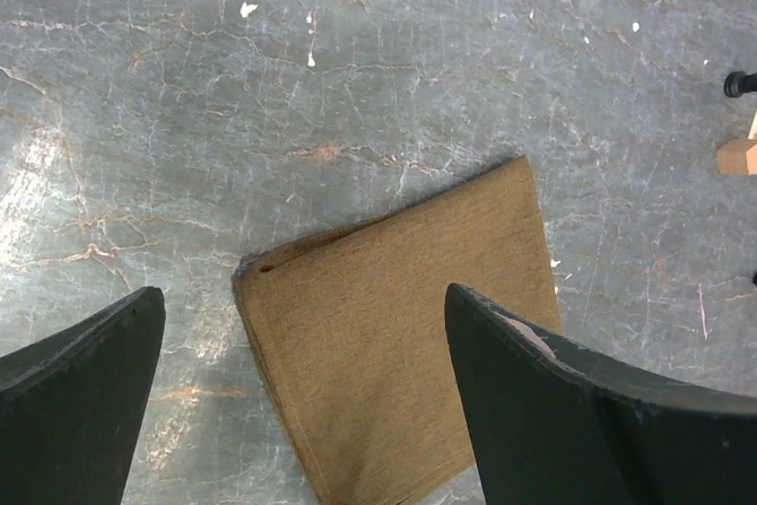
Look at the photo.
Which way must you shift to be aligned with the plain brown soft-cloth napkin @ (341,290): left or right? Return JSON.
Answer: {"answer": "right"}
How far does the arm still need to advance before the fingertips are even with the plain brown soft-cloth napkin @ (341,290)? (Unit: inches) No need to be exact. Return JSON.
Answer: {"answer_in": 4}
